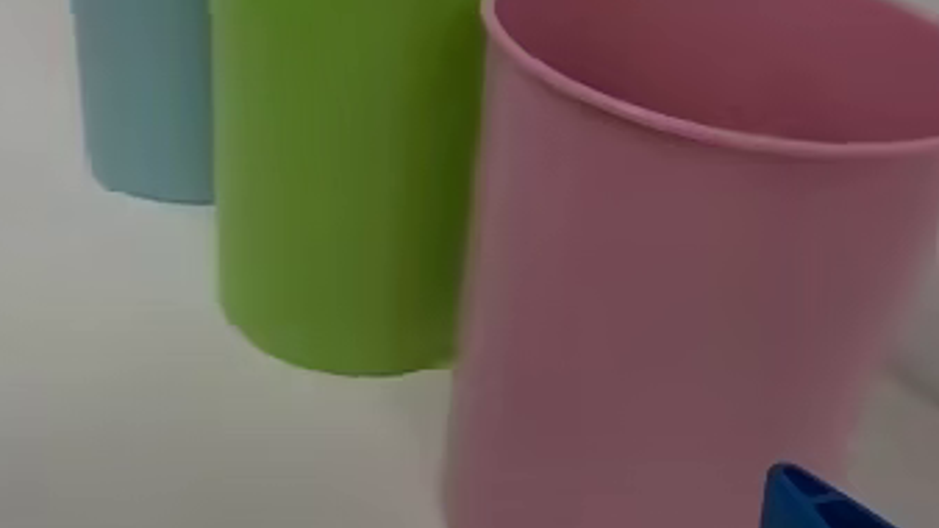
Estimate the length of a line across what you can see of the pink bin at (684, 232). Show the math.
True size ≈ 14.0 cm
Edge pixels: (467, 286), (896, 321)
Size in pixels = sqrt((896 - 467)^2 + (321 - 286)^2) = 430 px
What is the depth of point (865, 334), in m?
0.33
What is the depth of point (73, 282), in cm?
58.4
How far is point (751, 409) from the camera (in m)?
0.34
